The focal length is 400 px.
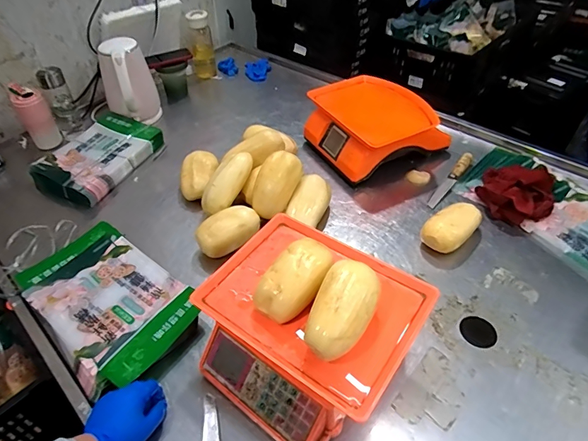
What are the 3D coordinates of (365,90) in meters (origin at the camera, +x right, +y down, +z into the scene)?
(0.188, -0.345, 1.096)

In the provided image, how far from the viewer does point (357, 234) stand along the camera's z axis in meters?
0.89

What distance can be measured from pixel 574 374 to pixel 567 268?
227 millimetres

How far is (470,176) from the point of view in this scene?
1019 millimetres

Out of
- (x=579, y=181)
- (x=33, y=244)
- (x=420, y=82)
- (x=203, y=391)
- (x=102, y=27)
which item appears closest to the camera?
(x=203, y=391)

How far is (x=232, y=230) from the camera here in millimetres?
815

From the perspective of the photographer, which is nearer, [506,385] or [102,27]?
[506,385]

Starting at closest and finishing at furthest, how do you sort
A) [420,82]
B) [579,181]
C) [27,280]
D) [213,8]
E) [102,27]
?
[27,280] → [579,181] → [102,27] → [213,8] → [420,82]

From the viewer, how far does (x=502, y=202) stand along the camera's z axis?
2.929 ft

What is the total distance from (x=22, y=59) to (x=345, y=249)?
1122 mm

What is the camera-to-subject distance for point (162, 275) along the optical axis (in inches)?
29.51

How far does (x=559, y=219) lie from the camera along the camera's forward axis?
908mm

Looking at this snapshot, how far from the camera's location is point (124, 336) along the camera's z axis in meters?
0.67

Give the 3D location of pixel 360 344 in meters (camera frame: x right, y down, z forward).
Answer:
(0.089, 0.170, 0.564)

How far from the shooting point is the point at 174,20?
1.37m

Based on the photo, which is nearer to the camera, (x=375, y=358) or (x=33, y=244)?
(x=375, y=358)

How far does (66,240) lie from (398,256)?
73.6cm

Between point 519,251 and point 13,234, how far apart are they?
1065 mm

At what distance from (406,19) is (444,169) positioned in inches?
40.09

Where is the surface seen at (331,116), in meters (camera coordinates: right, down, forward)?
(0.091, -0.261, 1.031)

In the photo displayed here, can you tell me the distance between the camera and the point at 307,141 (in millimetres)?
1129

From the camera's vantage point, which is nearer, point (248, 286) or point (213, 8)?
point (248, 286)

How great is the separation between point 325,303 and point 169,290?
0.34 meters
